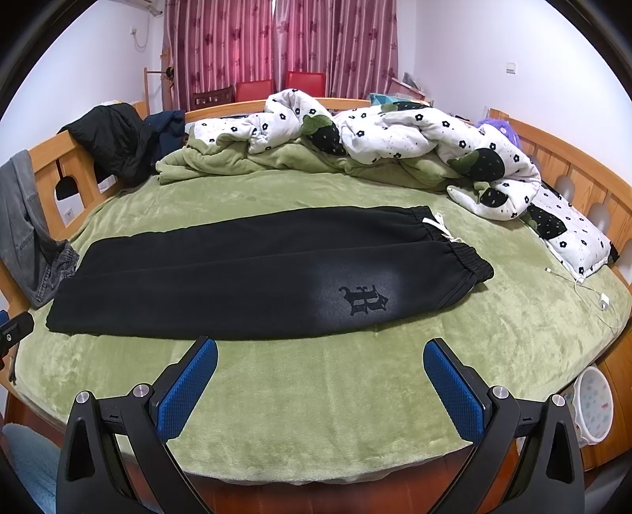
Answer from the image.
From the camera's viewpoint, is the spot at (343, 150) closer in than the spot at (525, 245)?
No
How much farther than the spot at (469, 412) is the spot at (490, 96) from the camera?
Approx. 36.6 inches
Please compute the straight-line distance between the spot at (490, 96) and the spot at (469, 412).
Approx. 72.8 inches
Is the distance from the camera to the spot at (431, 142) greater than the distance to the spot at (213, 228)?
Yes
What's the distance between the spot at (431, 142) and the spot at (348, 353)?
Approx. 27.4 inches
